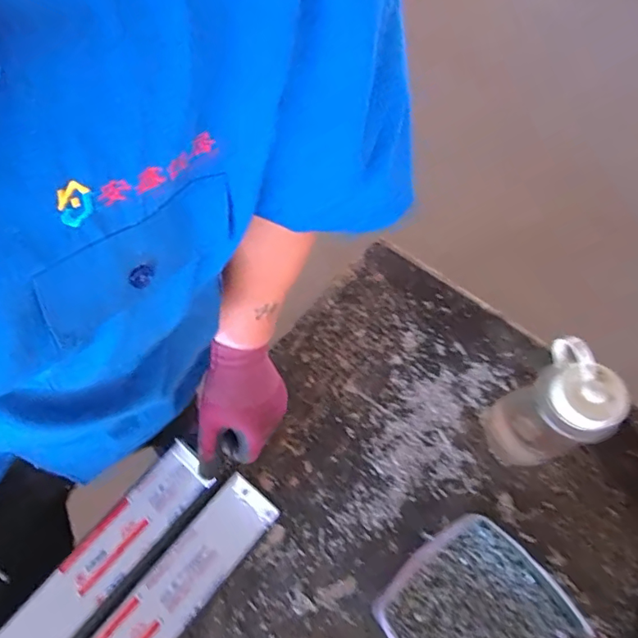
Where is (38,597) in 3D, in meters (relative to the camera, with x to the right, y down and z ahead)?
(-0.332, 0.331, 0.566)

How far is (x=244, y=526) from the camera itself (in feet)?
2.008

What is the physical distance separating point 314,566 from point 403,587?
0.109 meters

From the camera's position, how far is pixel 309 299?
79.2 centimetres

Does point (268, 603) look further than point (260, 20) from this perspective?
Yes

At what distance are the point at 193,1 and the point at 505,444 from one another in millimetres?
657

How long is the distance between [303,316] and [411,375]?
0.184m

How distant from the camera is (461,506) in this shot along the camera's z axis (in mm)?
685

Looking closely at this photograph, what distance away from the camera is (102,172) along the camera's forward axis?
222 mm

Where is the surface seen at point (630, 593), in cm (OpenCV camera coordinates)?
(38.6, 34.3, 66.5)

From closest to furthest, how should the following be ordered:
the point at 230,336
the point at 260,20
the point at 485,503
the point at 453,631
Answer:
the point at 260,20
the point at 230,336
the point at 453,631
the point at 485,503

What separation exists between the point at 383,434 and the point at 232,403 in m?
0.246

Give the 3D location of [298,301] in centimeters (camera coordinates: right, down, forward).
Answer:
(-3.4, -2.7, 78.7)

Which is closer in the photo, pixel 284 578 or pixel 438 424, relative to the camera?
pixel 284 578

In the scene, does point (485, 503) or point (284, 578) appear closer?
point (284, 578)

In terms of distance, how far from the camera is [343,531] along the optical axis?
655mm

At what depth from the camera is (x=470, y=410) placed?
738mm

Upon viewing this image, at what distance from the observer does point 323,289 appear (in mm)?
803

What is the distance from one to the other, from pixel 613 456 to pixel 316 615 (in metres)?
0.457

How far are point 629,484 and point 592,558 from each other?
115mm

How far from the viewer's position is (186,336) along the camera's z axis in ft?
1.446

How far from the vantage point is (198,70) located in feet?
0.715

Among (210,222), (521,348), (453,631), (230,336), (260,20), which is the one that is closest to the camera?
(260,20)
